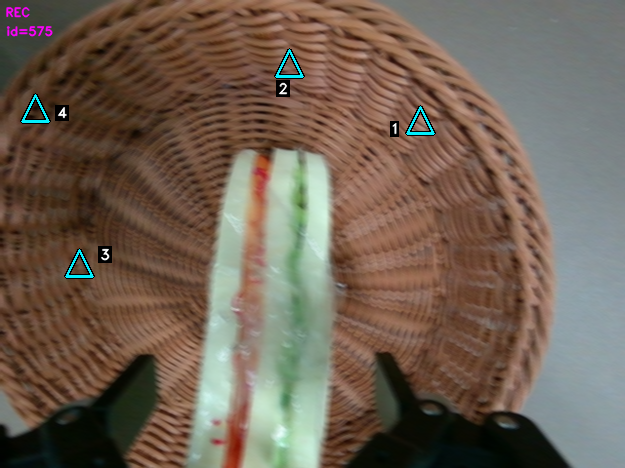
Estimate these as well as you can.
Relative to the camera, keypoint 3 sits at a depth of 22.8 centimeters.
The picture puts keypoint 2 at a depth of 18.1 centimeters.
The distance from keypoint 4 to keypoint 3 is 9.3 centimeters.
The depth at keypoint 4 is 17.5 centimeters.
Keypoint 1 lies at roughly 17.5 centimeters from the camera.
